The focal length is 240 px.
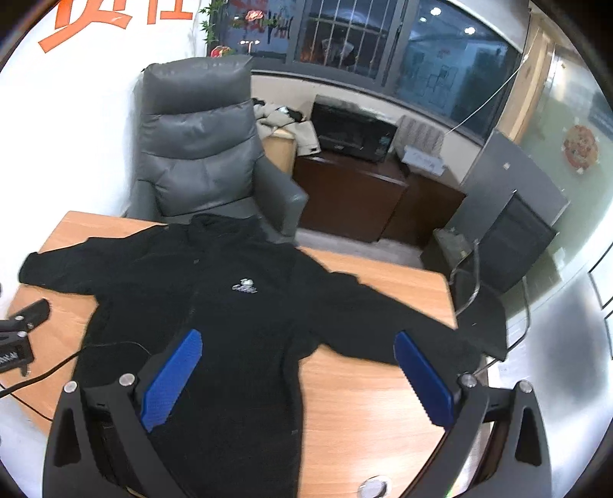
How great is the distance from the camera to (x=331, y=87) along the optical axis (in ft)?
4.045

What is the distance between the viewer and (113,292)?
0.414 meters

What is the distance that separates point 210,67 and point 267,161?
0.534 meters

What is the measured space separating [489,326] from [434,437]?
0.936m

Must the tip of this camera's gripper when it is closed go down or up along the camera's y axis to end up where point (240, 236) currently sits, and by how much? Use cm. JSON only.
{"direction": "up", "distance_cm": 8.8}

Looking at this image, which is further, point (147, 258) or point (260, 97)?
point (260, 97)

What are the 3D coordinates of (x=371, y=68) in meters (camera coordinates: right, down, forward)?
(0.471, -1.261, 1.133)

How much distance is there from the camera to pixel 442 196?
52.43 inches

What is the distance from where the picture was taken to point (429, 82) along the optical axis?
1110 millimetres

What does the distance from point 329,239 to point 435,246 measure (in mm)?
788

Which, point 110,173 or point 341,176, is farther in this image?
point 341,176

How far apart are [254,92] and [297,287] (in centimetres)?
143.9

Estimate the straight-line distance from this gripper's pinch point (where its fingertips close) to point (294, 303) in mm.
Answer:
369

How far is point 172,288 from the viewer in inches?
18.02

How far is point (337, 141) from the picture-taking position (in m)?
1.217

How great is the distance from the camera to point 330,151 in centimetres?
127.2

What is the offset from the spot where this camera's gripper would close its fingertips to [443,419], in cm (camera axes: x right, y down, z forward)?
(5.1, 2.3, -7.0)

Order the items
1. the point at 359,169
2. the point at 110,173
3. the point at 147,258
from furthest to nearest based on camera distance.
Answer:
the point at 359,169 > the point at 110,173 > the point at 147,258

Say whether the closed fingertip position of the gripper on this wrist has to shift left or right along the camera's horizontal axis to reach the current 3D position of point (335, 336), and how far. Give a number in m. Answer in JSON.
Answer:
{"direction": "right", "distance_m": 0.069}

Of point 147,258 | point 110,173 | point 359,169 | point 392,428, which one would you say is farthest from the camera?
point 359,169

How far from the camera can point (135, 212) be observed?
2.447 ft

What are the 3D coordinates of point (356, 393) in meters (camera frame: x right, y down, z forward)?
(0.109, 0.264, 0.397)

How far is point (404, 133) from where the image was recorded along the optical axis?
136.7 cm

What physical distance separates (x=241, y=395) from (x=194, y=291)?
0.237 metres

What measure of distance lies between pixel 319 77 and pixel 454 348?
1.605m

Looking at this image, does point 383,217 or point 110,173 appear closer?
point 110,173

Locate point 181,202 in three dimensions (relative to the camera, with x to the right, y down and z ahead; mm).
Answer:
(-538, -252, 950)
